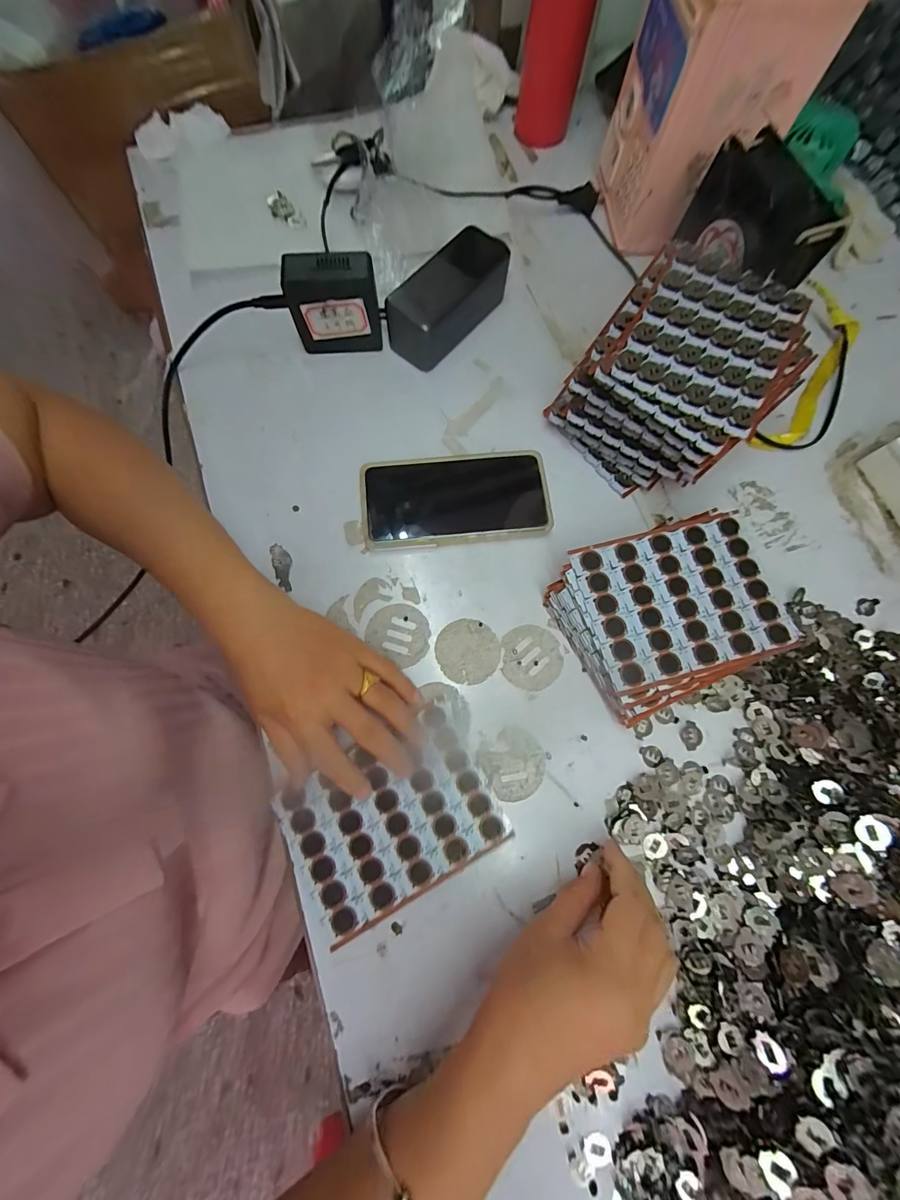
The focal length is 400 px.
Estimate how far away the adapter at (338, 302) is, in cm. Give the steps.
Edges: (328, 251), (328, 354)
Physical size: about 9.4 cm
Size in pixels = 354 - 251 = 103 px
Distance = focal length * physical size / size in pixels = 400 * 9.4 / 103 = 36.5 cm
